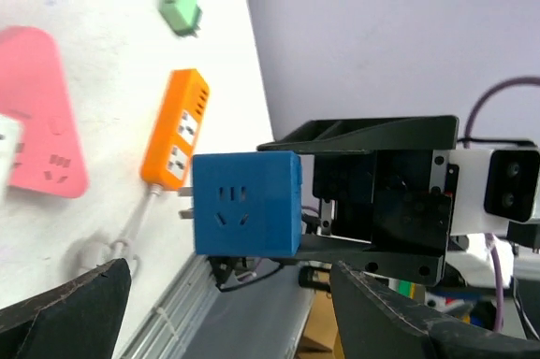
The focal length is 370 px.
[request] Is the orange power strip's pixel column index in the image higher than the pink triangular plastic socket block seen at [8, 74]'s?
1. yes
2. no
[reply] 1
[request] Would turning the camera to the left make the pink triangular plastic socket block seen at [8, 74] drift toward the edge of the frame?
1. yes
2. no
[reply] 2
[request] If the two were slid sideways, each keeping its distance from the camera, until they overlapped in the picture, which of the pink triangular plastic socket block seen at [8, 74] or the orange power strip would be partly hidden?
1. the orange power strip
2. the pink triangular plastic socket block
[reply] 1
